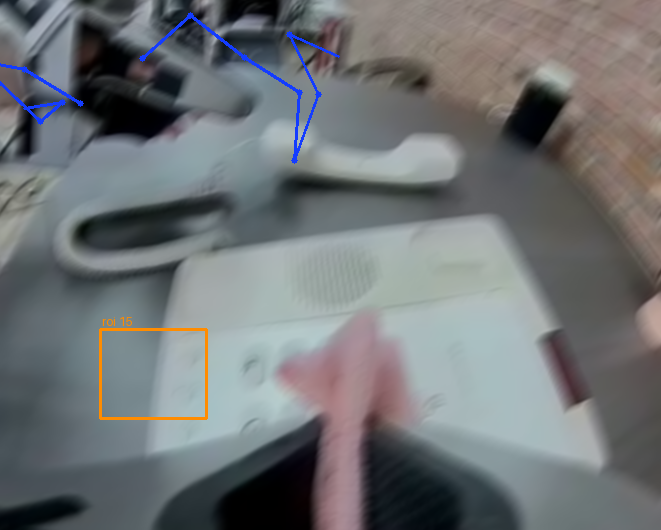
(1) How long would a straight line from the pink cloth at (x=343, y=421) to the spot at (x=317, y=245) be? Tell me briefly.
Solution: About 10.4 centimetres apart.
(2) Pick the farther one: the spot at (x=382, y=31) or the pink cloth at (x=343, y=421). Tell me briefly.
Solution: Probably the spot at (x=382, y=31).
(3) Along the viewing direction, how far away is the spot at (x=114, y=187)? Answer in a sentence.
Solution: The camera is 24.4 centimetres from the spot at (x=114, y=187).
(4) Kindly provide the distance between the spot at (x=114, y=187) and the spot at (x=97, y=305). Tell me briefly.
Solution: Straight line: 13.7 centimetres.
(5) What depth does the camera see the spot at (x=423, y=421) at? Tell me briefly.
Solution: 11.0 centimetres or so.
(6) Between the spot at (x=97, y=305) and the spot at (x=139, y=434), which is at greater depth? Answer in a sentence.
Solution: The spot at (x=97, y=305) is further.
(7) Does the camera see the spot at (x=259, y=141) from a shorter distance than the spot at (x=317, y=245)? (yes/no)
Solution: No.
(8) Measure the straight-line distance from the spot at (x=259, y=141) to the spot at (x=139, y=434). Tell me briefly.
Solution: Just about 30.0 centimetres.
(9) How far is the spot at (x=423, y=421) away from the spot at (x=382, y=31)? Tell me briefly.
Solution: approx 214.0 centimetres
